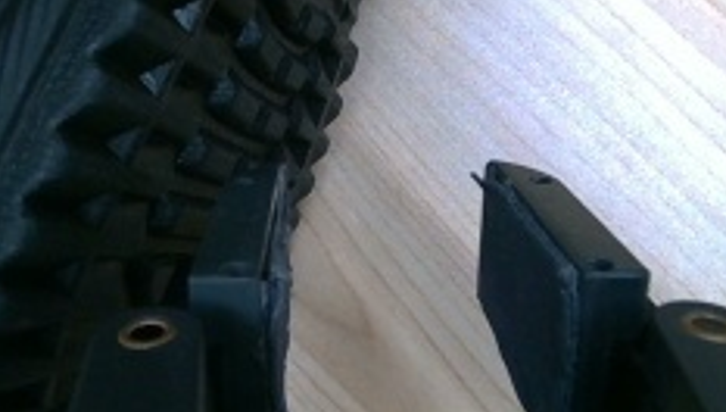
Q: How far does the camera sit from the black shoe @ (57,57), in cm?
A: ~7.8 cm
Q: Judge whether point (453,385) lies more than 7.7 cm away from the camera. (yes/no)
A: Yes
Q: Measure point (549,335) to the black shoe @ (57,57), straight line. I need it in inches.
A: ~2.6 in
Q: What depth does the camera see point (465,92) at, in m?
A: ~0.167 m
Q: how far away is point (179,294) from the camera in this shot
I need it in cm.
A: ~9.7 cm
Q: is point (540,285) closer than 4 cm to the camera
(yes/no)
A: No
